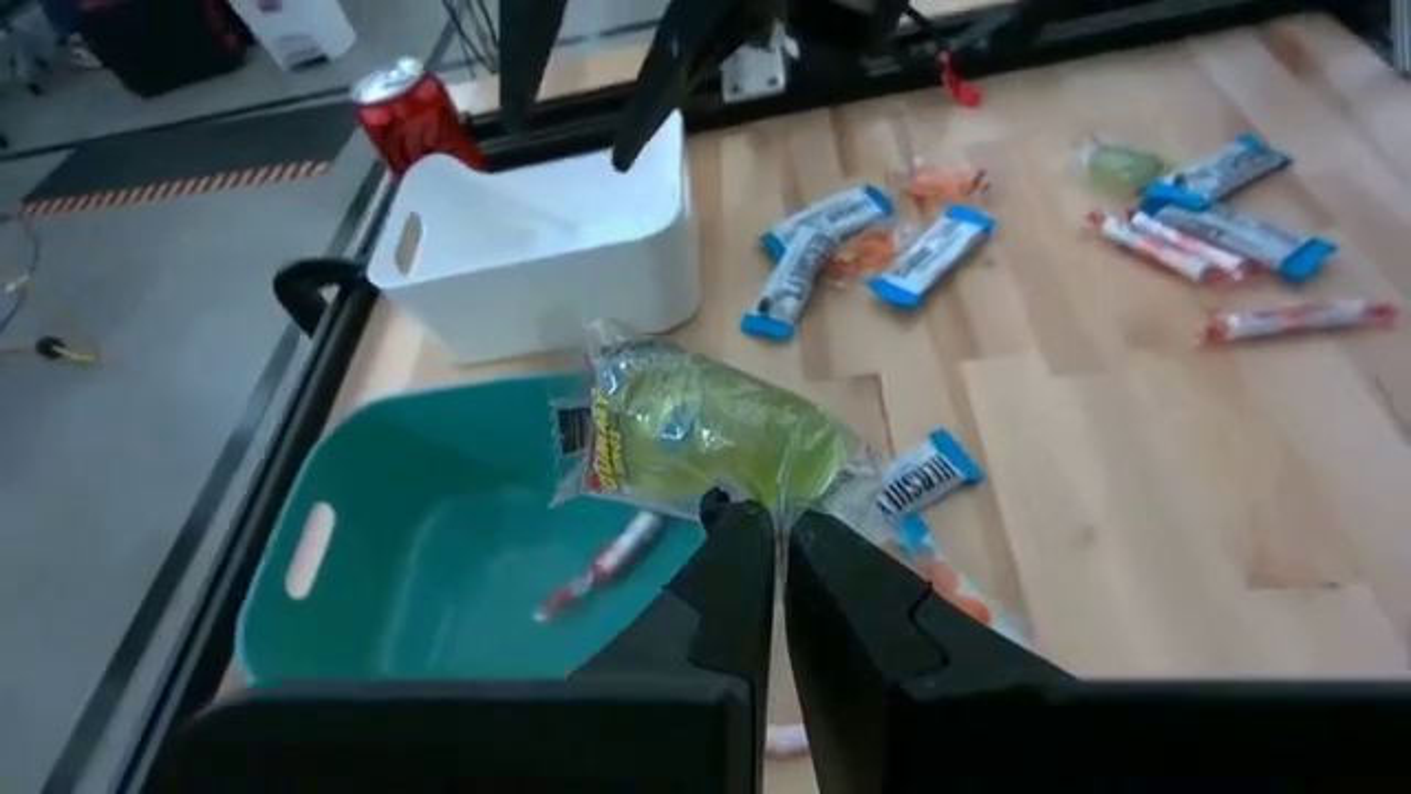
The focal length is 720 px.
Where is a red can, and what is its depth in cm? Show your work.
Location: (408, 117)
Opposite edges: (375, 149), (452, 107)
Apparent size = sqrt((452 - 375)**2 + (149 - 107)**2) = 88 px
Actual size ~ 6.1 cm
Distance from the camera = focal length * actual size / apparent size = 720 * 6.1 / 88 = 49.9 cm
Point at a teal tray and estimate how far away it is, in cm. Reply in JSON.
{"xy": [453, 550], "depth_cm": 38.2}
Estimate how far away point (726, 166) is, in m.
0.550
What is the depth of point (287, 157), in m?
2.557
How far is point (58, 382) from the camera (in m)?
2.033
